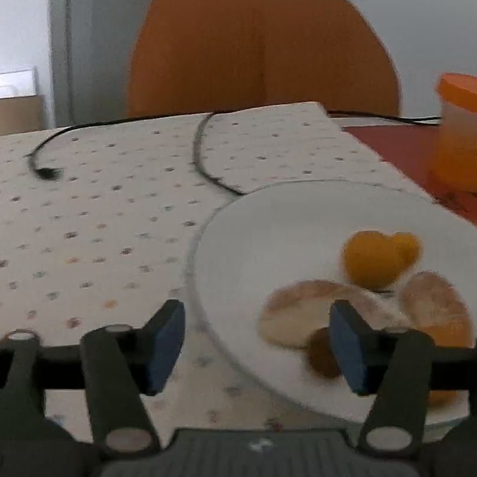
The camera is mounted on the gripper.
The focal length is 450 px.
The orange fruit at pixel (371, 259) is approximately thirty-six millimetres in width.
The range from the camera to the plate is two hundred ninety-four millimetres.
